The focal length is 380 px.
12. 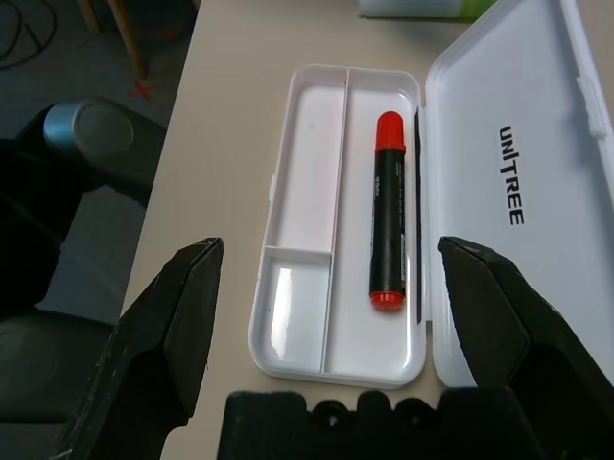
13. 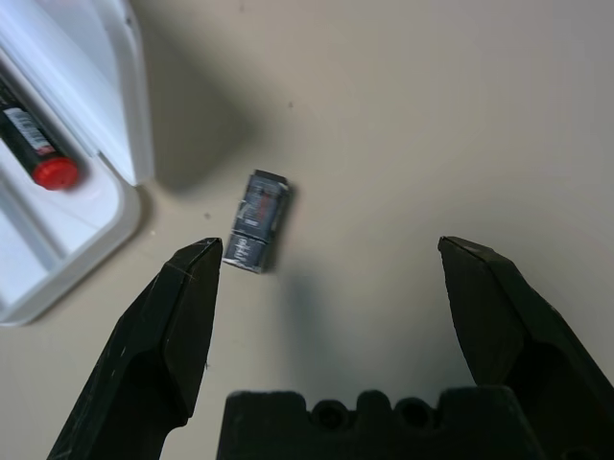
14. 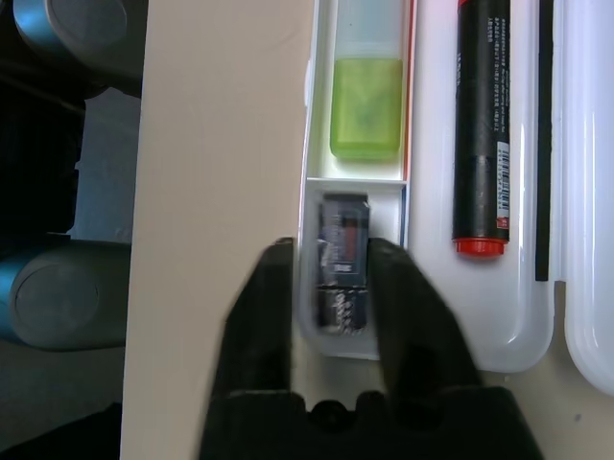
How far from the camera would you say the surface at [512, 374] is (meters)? Roughly 0.132 m
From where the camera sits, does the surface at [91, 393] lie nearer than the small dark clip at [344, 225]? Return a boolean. False
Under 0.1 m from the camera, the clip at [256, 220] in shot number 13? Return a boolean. False
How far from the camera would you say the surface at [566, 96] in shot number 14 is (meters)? Roughly 0.126 m
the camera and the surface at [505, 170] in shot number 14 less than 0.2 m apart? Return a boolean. True
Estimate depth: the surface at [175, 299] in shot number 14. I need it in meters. Roughly 0.151 m
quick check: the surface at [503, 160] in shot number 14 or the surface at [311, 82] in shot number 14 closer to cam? The surface at [503, 160] in shot number 14
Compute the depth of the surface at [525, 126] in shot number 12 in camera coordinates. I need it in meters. Roughly 0.172 m
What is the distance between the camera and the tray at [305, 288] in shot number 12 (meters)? Roughly 0.204 m
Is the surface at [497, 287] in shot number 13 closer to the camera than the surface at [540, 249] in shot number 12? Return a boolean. True
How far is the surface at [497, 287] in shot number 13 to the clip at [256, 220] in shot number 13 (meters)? Roughly 0.102 m
